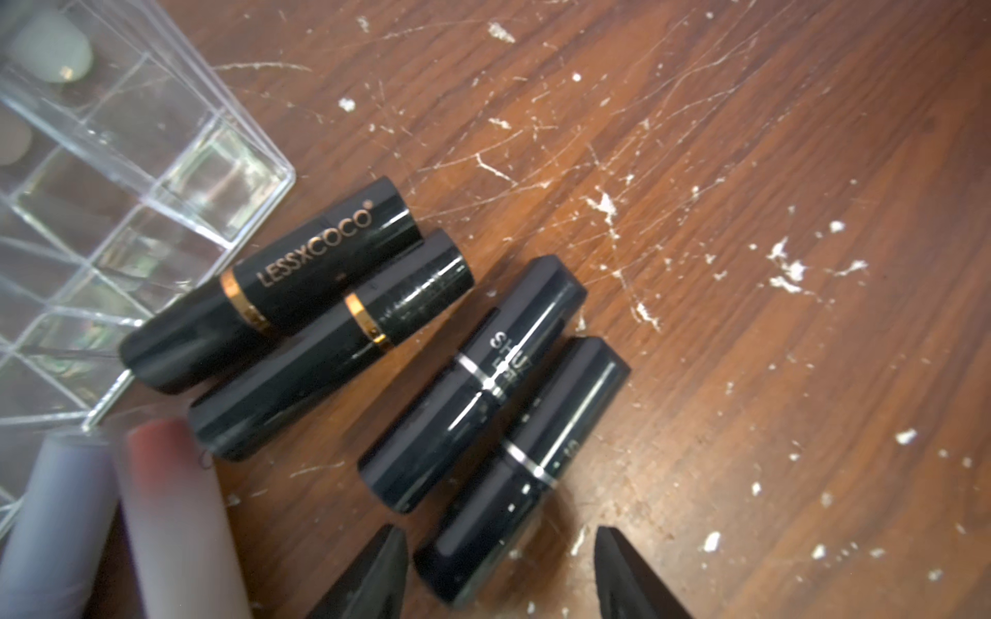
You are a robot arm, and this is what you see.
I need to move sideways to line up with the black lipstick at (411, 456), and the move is 2 cm to the left.
